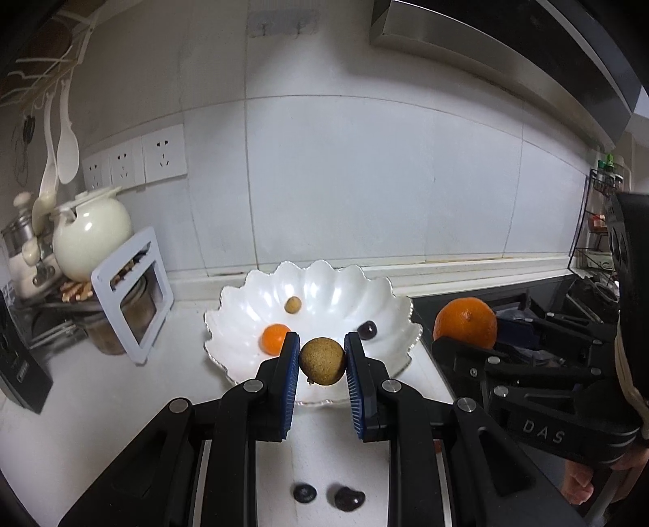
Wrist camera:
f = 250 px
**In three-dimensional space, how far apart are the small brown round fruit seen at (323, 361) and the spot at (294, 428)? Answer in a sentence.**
The straight-line distance between the small brown round fruit seen at (323, 361) and the spot at (294, 428) is 7.8 in.

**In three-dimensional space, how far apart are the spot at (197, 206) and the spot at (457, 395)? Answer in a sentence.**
The straight-line distance between the spot at (197, 206) and the spot at (457, 395) is 19.6 in.

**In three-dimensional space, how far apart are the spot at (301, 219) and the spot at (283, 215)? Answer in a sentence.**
The straight-line distance between the spot at (301, 219) and the spot at (283, 215) is 1.3 in.

